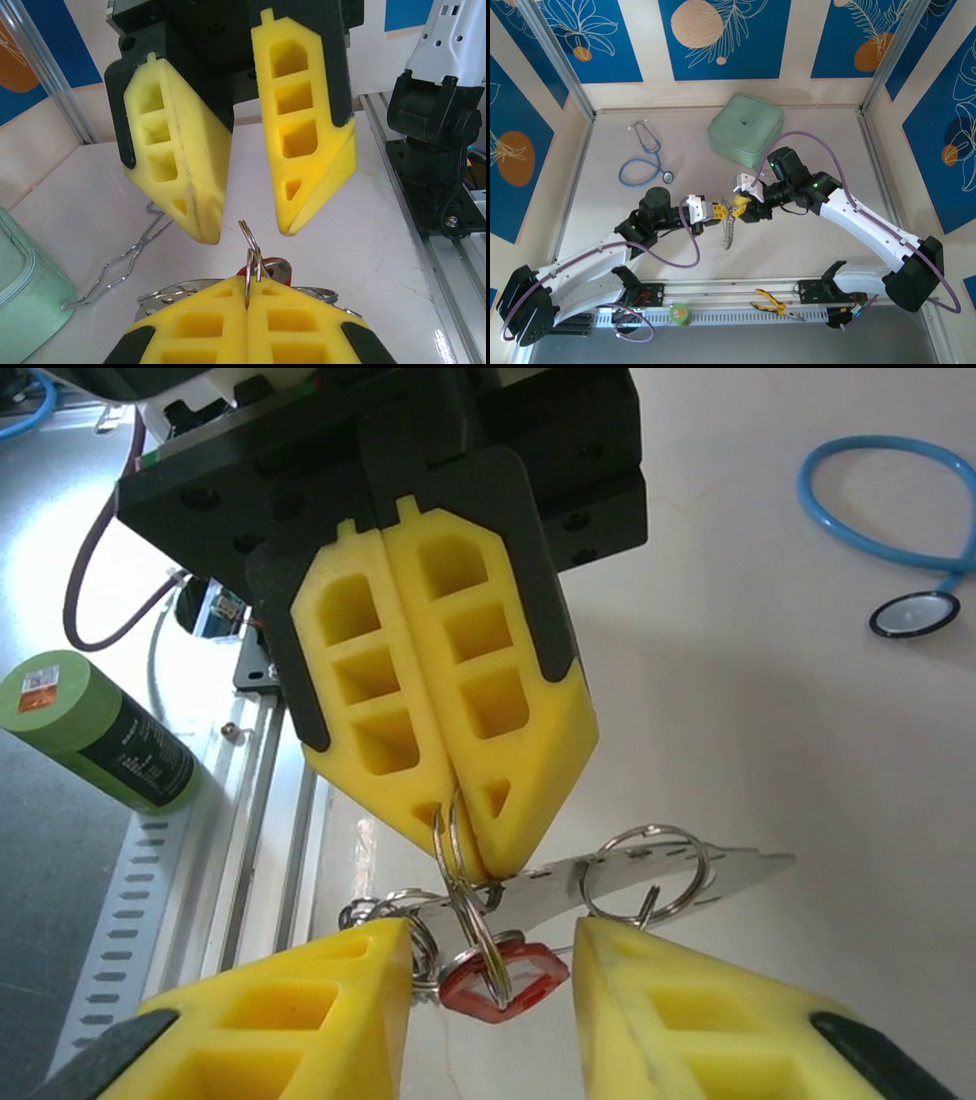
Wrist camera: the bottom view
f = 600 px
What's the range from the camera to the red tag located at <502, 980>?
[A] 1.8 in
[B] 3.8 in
[B] 3.8 in

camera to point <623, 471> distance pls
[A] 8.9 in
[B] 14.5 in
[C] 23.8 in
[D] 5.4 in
[D] 5.4 in

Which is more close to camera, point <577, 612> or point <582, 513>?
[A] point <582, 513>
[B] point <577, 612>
[A] point <582, 513>

